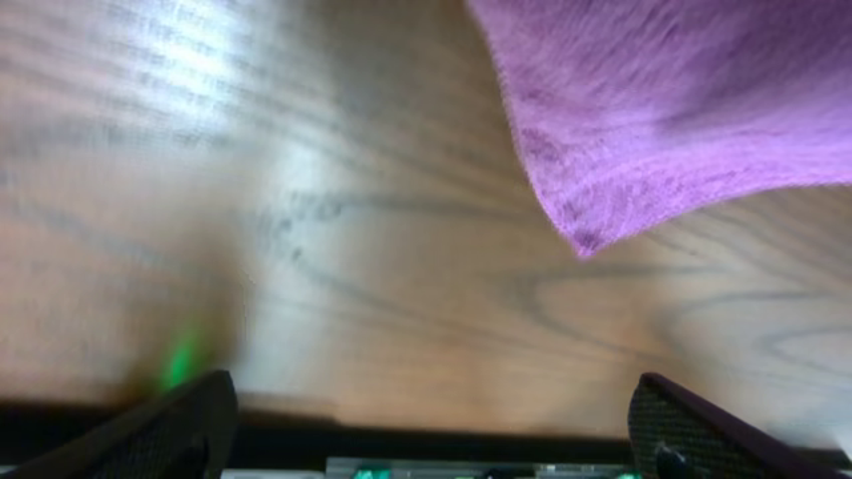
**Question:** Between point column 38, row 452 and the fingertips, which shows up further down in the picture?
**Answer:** Point column 38, row 452

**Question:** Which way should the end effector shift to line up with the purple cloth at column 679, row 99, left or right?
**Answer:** Right

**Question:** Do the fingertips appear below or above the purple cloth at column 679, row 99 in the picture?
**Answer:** Below

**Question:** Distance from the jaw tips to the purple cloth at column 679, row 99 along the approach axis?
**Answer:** Around 6.7 centimetres

